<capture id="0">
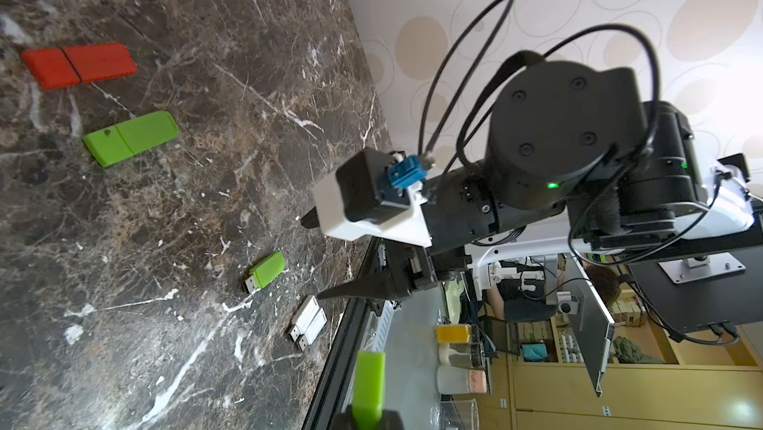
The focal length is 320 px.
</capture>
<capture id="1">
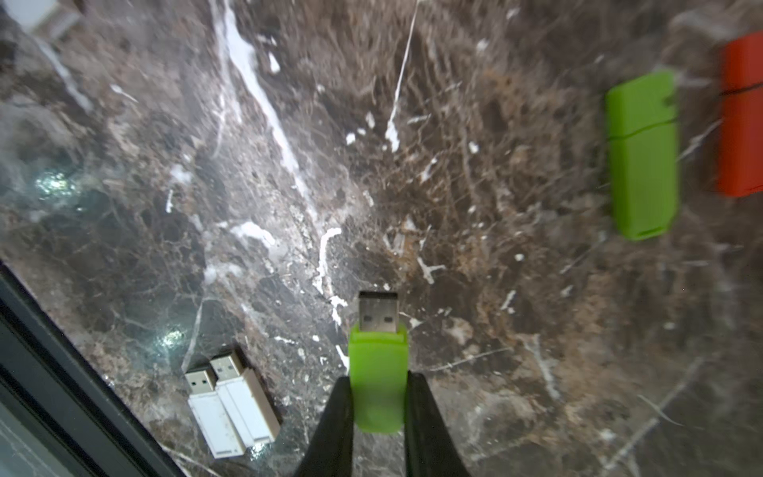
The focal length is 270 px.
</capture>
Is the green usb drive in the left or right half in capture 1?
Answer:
Right.
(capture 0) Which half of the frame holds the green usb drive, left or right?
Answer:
Left.
